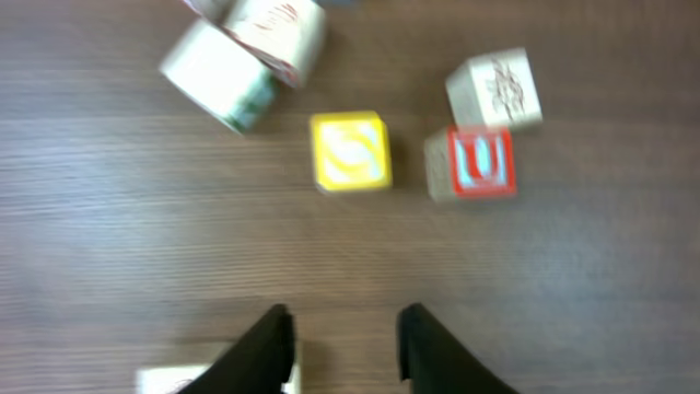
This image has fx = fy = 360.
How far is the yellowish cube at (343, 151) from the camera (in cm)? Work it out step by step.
Actual size ≈ 3.2 cm
Edges: (314, 154), (388, 148)
Size in the image = √((388 - 314)² + (154 - 148)²) = 74 px
Distance = focal length × actual size / size in the image = 360 × 3.2 / 74 = 15.6 cm
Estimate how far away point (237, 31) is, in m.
0.150
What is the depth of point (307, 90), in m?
0.183
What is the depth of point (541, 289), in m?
0.190
